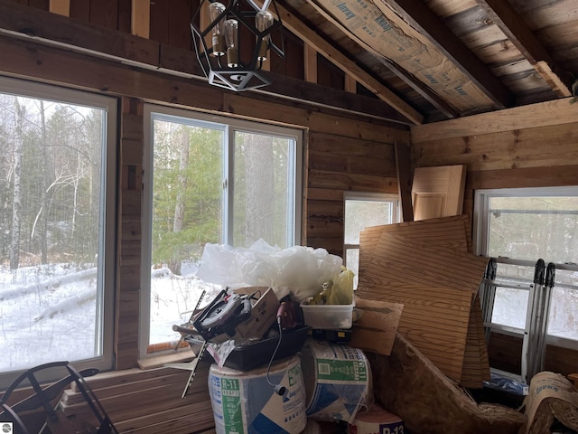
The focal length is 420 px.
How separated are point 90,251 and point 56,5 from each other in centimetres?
126

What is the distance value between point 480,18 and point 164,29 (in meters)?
1.83

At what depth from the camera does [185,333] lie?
84.6 inches

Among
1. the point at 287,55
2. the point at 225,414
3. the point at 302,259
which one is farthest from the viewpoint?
the point at 287,55

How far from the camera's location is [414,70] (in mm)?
2957

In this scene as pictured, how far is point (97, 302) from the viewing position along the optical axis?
2.33 metres

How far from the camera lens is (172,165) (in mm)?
2568

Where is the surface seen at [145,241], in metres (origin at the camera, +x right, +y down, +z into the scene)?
(-0.83, 0.14, 2.44)

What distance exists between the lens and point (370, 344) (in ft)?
7.73

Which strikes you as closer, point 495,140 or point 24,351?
point 24,351

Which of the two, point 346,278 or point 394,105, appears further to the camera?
point 394,105

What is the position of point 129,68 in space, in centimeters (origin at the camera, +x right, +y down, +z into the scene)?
(-89, -83, 236)

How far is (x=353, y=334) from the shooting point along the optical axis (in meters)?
2.40

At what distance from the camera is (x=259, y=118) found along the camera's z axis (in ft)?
9.44

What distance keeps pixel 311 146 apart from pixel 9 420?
2.37 m

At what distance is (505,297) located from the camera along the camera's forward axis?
3.14 metres

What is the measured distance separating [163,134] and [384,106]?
1.89 metres

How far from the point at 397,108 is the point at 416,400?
2.24 meters

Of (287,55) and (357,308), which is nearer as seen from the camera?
(357,308)

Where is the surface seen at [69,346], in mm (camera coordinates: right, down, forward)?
(-1174, 692, 2248)

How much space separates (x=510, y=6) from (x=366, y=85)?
1.14 meters

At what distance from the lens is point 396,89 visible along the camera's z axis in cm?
348

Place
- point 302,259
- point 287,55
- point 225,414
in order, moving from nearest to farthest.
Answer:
point 225,414
point 302,259
point 287,55
